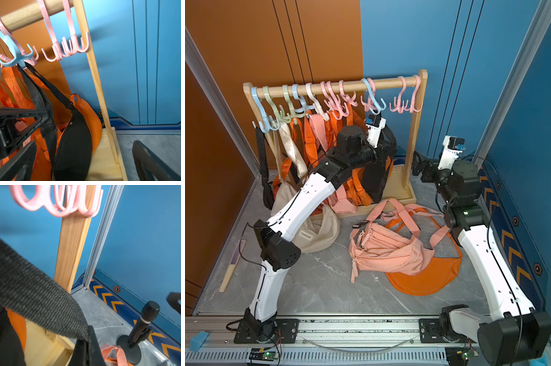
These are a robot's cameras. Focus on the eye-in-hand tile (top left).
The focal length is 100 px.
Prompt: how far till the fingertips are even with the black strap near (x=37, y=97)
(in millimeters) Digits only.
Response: 103

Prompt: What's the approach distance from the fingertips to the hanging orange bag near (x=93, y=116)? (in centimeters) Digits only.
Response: 33.2

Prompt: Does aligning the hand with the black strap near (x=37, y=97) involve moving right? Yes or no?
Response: no

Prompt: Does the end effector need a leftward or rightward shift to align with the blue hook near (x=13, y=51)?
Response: left

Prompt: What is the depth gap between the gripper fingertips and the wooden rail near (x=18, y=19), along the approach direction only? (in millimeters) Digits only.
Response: 167

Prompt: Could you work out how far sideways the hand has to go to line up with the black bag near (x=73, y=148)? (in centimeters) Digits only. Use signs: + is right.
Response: -5.2

